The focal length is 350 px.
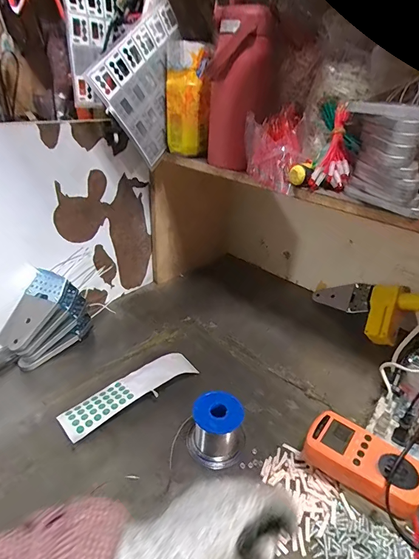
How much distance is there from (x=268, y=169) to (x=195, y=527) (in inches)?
17.29

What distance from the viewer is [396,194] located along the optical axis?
402 mm

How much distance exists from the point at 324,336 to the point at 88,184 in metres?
0.53

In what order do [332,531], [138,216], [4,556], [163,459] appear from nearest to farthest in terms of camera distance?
[4,556]
[332,531]
[163,459]
[138,216]

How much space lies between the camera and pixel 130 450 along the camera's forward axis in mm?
463

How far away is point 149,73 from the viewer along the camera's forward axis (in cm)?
58.2

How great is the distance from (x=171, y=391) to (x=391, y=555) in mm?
334

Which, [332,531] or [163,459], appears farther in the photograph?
[163,459]

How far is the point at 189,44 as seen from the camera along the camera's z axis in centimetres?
53.9

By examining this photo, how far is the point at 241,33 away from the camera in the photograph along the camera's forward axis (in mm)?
469

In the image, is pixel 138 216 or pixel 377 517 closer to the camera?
pixel 377 517

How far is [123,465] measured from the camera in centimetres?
44.5

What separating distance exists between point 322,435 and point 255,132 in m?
0.41

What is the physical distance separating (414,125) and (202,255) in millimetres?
602

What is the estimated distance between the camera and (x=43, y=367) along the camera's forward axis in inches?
23.17

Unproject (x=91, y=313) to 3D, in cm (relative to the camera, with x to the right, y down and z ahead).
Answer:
(-23.2, 6.7, 69.9)

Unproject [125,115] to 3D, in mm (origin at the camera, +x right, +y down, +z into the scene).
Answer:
(-138, -267, 585)

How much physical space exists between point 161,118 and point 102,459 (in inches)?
21.49

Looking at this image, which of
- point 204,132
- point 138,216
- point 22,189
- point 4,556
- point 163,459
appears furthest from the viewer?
point 138,216

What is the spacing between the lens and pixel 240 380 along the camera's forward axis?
0.58 metres

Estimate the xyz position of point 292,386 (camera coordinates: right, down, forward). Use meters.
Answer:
(0.137, 0.177, 0.572)

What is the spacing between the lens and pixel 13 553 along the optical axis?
0.834 ft

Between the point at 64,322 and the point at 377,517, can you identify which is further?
the point at 64,322
